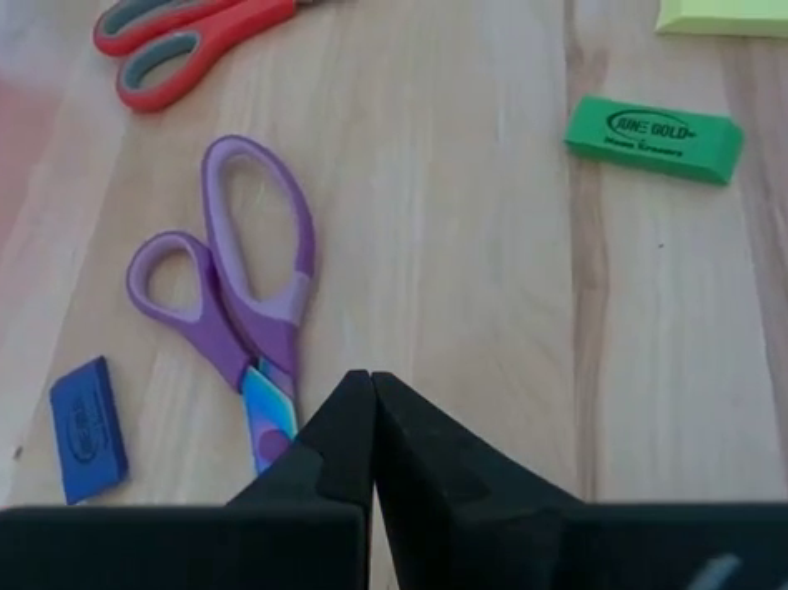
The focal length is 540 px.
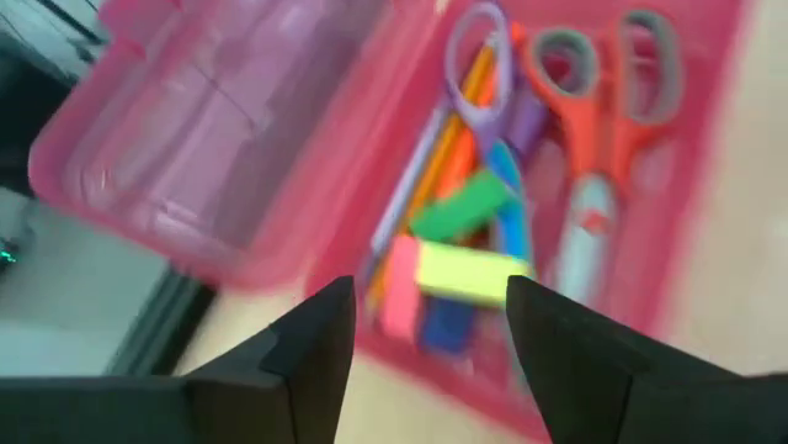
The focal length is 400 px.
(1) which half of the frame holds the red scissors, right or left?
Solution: right
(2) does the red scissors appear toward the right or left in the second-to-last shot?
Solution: left
